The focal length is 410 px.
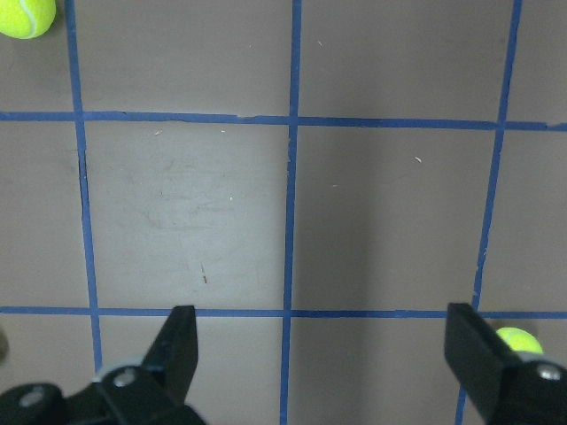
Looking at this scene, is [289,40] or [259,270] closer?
[289,40]

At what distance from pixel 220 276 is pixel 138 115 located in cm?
21.2

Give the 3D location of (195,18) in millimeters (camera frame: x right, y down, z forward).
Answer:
(-102, -207, 443)

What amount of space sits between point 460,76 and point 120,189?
409 mm

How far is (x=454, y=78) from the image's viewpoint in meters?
0.47

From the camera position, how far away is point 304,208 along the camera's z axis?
0.49 meters

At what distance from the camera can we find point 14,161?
18.63 inches

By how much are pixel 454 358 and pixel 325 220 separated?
364 millimetres

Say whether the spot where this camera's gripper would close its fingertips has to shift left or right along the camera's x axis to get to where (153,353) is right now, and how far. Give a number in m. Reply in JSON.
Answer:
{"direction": "left", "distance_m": 0.048}

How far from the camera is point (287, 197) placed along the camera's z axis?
1.613ft

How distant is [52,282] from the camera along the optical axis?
50.9 cm

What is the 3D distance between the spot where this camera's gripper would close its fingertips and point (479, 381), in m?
0.06

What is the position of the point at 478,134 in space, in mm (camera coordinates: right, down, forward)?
(218, -89, 480)

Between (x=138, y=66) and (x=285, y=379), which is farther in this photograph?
(x=285, y=379)

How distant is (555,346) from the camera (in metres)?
0.55

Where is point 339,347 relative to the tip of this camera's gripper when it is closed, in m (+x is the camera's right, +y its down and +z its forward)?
(0.052, 0.139, 0.380)

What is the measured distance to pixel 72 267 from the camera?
0.51 m

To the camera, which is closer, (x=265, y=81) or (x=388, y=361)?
(x=265, y=81)

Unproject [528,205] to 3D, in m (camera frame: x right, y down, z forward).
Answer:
(0.289, -0.006, 0.502)

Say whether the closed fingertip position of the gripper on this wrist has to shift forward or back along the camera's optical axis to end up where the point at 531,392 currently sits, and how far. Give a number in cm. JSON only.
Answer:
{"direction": "back", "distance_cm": 6.8}

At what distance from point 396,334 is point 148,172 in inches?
14.55

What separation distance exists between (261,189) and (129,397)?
402 millimetres

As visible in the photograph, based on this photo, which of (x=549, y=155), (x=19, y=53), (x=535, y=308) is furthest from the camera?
(x=535, y=308)

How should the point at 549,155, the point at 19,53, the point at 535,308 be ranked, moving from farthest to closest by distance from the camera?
1. the point at 535,308
2. the point at 549,155
3. the point at 19,53

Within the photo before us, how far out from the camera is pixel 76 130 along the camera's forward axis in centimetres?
46.7

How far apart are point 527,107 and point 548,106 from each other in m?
0.03

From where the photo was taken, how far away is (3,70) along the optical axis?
17.71 inches
